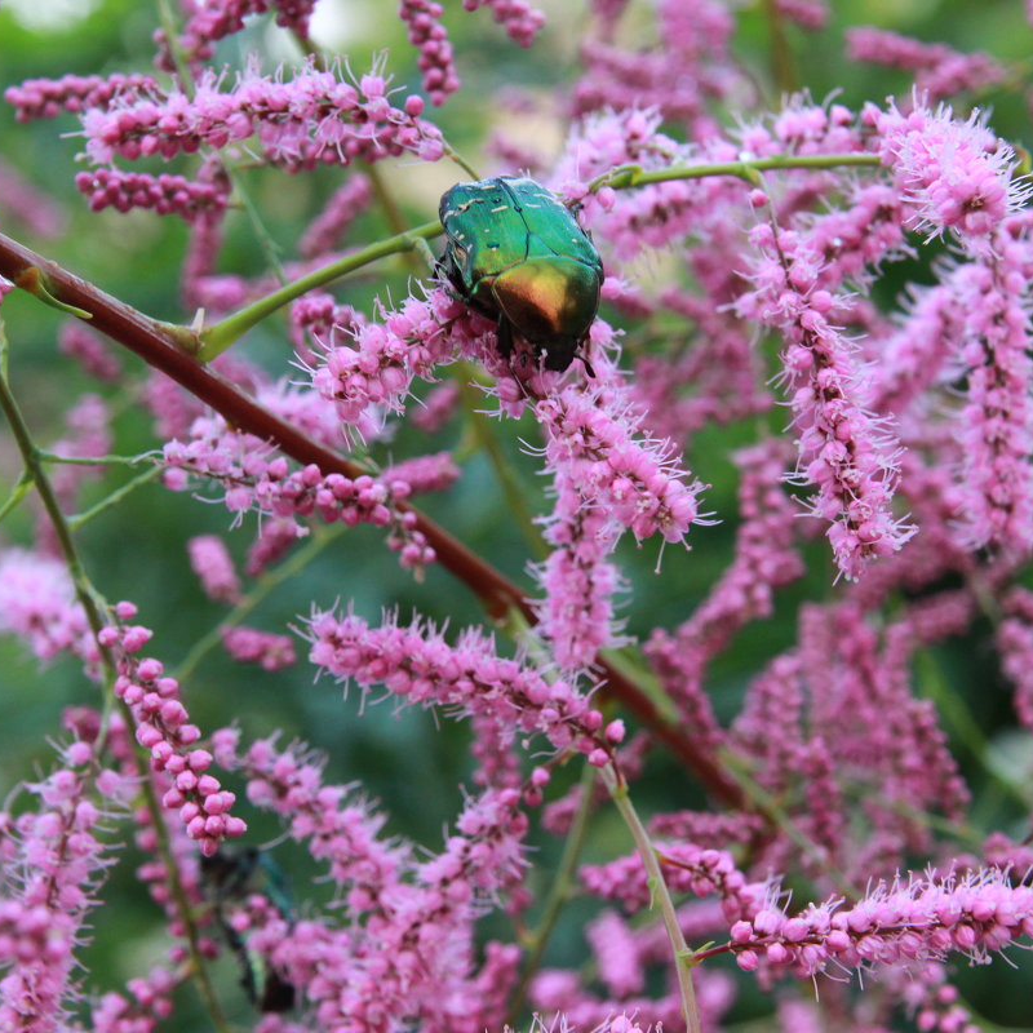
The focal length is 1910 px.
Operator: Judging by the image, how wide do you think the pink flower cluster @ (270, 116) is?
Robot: 0.7 centimetres
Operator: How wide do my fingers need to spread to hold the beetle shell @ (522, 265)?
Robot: 1.1 centimetres
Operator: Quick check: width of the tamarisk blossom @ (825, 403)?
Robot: 0.6 centimetres
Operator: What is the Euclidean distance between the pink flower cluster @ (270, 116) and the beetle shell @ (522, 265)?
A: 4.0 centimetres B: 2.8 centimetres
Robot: B
